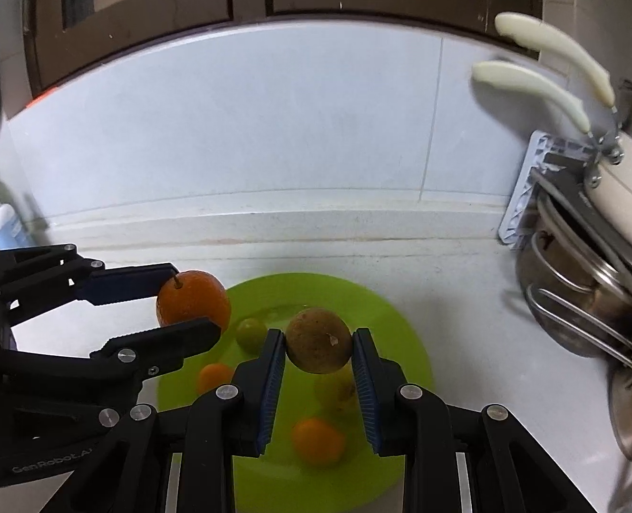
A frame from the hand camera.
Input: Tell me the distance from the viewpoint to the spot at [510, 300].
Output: 0.275 m
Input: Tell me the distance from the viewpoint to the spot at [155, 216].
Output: 0.331 m
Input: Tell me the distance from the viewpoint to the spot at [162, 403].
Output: 0.186 m
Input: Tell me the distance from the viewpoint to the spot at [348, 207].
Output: 0.329 m
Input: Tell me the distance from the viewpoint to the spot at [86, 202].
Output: 0.320 m
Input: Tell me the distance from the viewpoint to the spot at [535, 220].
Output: 0.290 m
